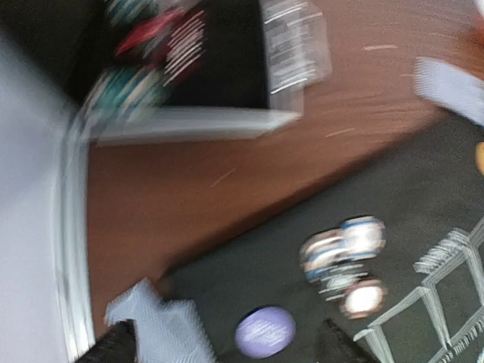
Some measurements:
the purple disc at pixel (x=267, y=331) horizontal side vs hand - Right
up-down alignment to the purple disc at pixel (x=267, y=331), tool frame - 13.0 cm down
